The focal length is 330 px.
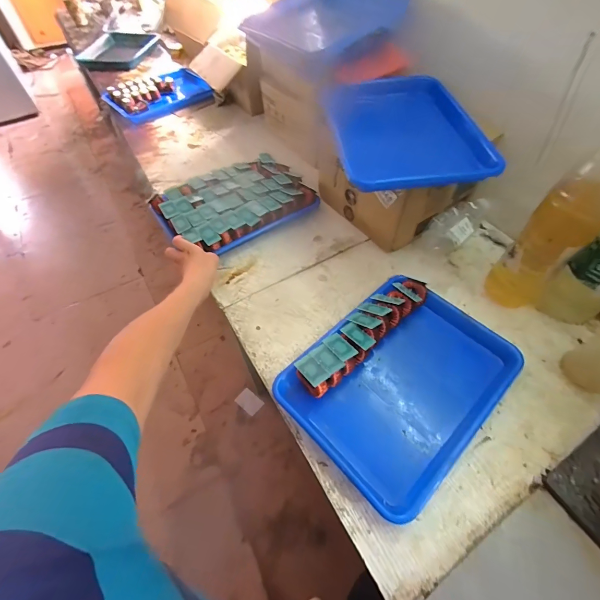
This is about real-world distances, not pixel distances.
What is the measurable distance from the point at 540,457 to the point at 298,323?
15.79 inches

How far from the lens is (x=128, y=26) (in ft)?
6.076

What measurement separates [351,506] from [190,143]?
1016 millimetres

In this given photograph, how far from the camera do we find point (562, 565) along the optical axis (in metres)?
0.375

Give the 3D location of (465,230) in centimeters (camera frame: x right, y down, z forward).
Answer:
(34.7, -14.7, 68.5)

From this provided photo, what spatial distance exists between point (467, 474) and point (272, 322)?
14.49 inches

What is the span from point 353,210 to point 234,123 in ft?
1.974

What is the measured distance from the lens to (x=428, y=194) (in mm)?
596

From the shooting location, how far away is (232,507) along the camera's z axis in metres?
1.035

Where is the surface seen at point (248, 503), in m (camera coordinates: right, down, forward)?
(-0.163, 0.646, 1.032)

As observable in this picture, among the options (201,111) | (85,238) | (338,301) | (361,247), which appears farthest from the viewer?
(85,238)

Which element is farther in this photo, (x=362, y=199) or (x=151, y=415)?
(x=151, y=415)

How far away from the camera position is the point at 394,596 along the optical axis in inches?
14.55

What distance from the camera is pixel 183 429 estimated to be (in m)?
1.187

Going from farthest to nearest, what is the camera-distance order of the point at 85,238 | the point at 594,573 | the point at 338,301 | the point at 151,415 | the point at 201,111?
the point at 85,238 > the point at 151,415 > the point at 201,111 > the point at 338,301 > the point at 594,573

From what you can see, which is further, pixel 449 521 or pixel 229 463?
pixel 229 463

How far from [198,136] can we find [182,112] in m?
0.178

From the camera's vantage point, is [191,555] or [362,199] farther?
[191,555]

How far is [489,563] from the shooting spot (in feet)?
1.236

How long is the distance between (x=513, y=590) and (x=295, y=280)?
0.522 meters

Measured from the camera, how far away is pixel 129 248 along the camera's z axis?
5.828 ft

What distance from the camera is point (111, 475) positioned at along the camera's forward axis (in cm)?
25.3

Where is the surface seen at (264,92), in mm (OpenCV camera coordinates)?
(-97, -572, 896)
